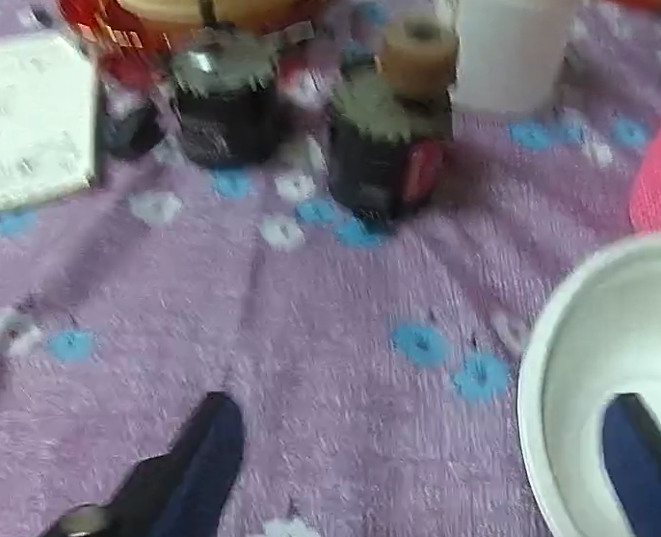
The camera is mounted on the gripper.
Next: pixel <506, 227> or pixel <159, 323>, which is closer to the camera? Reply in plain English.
It looks like pixel <159, 323> is nearer.
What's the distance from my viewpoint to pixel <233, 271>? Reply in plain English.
Looks like 10.4 in.
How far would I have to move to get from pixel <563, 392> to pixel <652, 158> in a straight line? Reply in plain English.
Straight line: 5.4 in.
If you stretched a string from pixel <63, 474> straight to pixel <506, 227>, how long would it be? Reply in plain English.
approx 9.0 in
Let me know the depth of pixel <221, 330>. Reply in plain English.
The camera is 9.6 in from pixel <221, 330>.
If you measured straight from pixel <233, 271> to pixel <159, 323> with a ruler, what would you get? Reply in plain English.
Looks like 1.6 in.
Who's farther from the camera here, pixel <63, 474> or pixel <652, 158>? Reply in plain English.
I'd go with pixel <652, 158>.
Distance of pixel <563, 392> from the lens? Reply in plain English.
Roughly 8.1 in.
